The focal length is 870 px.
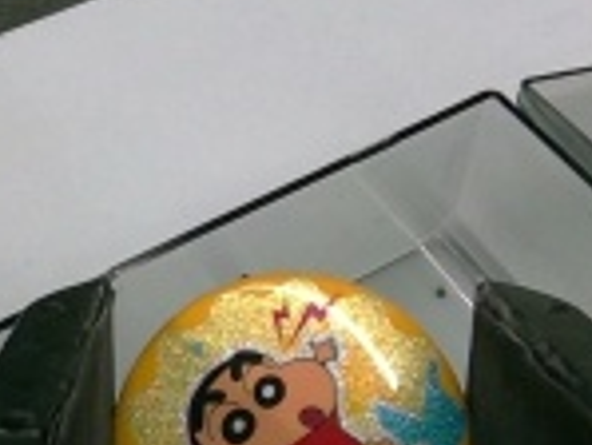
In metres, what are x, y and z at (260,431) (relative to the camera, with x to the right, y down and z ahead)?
(-0.004, 0.021, 0.085)

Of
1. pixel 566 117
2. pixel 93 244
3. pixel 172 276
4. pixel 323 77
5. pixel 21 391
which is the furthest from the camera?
pixel 323 77

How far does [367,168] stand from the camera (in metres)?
0.172

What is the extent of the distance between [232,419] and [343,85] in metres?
0.173

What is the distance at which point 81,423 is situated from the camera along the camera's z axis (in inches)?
3.01

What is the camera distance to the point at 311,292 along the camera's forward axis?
0.093m

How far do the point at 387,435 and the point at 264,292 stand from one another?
0.77 inches

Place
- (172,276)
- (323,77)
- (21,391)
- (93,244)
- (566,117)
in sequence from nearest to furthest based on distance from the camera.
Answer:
(21,391)
(172,276)
(566,117)
(93,244)
(323,77)

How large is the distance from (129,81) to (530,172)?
0.119 metres

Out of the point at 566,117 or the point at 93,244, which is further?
the point at 93,244

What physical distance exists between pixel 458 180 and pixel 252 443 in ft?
0.410

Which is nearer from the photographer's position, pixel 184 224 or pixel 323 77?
pixel 184 224

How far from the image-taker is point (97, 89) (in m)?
0.246

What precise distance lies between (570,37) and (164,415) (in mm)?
209

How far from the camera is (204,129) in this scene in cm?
23.7

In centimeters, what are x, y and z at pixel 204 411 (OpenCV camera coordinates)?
(-0.9, 1.9, 8.6)

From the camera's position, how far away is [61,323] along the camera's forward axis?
8.6 cm

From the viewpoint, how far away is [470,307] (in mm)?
200

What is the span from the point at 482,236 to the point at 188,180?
0.246 ft

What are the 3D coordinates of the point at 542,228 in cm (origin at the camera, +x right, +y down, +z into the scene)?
(5.1, 0.2, 18.8)

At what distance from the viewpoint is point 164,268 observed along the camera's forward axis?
0.158m

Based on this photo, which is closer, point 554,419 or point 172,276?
point 554,419

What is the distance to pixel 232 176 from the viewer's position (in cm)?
22.6
